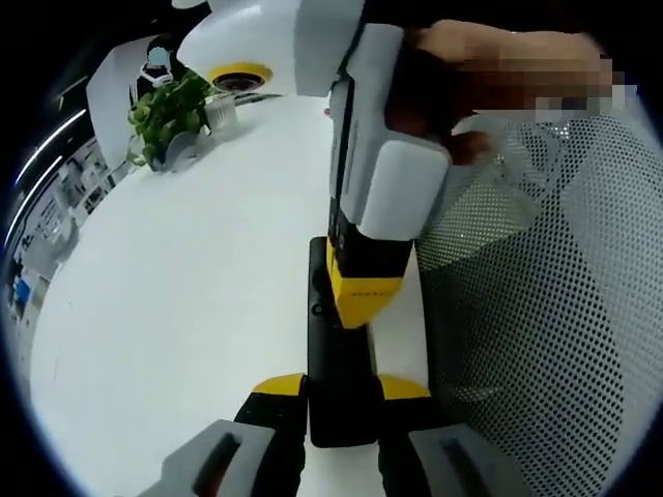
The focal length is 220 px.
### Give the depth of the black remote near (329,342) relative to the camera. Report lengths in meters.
0.111 metres

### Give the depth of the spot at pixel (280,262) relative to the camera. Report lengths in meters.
0.186 metres

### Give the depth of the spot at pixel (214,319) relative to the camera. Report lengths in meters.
0.153 metres

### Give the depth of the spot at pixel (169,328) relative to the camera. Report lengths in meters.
0.145 metres

